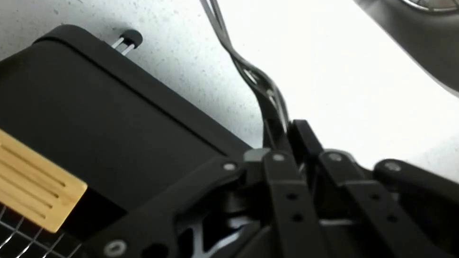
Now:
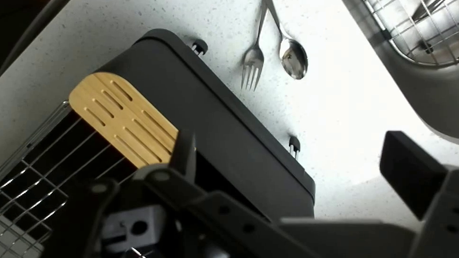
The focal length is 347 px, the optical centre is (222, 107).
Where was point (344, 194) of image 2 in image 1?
hidden
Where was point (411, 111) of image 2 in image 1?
[423, 74]
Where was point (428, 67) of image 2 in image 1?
[448, 13]
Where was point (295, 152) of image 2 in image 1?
hidden
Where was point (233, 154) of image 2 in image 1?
[163, 178]
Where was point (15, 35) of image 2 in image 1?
hidden
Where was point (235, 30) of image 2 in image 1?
[170, 10]
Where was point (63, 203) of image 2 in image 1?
[27, 246]
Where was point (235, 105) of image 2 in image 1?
[177, 106]
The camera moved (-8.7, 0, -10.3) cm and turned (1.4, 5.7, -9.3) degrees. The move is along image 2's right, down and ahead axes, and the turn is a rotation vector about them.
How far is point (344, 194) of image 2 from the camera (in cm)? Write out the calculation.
Match in image 1: hidden, so can't triangulate
Depth by eye ≈ 54.2 cm
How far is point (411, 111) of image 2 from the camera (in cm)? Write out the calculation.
Match in image 1: (423, 74)
Lens distortion: small
Without the rotation = (423, 74) rotated by (-1.4, -5.7, 9.3) degrees = (381, 112)
Shift in x = 381 − 411 = -30 px
Pixels from centre = 381 − 222 = 159 px
Depth = (focal length × move right − pixels from centre × move ahead) / shift = (347 × (-8.7) − 159 × (-10.3)) / (-30) = (-3018.9 − (-1637.7)) / (-30) = -1381.2 / (-30) = 46.0 cm
